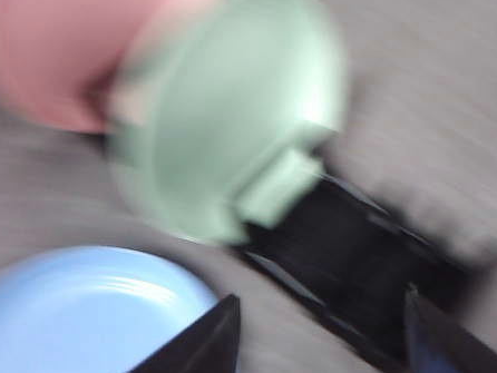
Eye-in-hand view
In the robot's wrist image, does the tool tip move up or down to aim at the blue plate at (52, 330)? down
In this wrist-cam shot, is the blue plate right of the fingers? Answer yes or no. no
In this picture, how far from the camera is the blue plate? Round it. 15 inches
